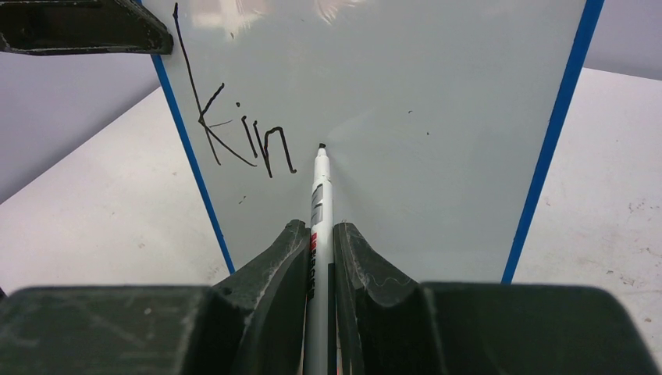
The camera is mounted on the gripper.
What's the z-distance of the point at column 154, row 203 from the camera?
It's 47.6cm away.

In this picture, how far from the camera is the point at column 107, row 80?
I'd say 60.8cm.

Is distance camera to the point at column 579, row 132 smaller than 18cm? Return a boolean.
False

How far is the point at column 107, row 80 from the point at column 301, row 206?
I'd say 57.9cm.

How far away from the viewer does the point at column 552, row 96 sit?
The depth is 14.8cm.

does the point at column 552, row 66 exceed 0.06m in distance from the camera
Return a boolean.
True

